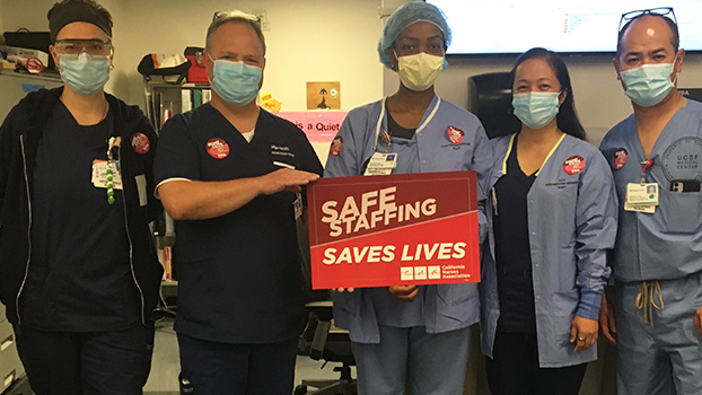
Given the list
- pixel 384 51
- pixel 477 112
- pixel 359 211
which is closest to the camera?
pixel 359 211

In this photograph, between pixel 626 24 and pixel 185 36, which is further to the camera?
pixel 185 36

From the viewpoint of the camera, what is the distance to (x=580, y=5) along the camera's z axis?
93.8 inches

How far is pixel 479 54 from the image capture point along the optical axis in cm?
243

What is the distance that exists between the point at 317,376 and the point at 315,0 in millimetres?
4752

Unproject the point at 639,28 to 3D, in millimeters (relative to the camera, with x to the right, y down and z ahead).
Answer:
(913, -534, 1761)

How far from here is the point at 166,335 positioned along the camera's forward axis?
448cm

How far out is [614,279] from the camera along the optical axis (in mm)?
1871

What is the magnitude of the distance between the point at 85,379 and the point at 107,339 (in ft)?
0.51

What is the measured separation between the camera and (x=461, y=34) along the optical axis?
242 centimetres

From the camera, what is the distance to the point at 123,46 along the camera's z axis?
6.73 meters

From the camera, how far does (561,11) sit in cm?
239

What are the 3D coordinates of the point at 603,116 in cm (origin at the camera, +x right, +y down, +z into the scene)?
(112, -36, 249)

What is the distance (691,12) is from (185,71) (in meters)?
4.68

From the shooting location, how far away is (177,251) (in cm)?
169

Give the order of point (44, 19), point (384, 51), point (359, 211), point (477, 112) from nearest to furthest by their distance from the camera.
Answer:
1. point (359, 211)
2. point (384, 51)
3. point (477, 112)
4. point (44, 19)

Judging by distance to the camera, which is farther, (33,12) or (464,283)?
(33,12)

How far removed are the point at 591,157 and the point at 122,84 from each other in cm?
610

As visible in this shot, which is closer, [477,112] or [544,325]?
[544,325]

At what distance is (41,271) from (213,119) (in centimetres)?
66

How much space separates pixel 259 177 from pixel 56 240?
61 centimetres

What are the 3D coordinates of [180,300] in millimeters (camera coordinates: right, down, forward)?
(-504, 305, 1700)

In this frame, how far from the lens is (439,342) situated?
5.77 feet
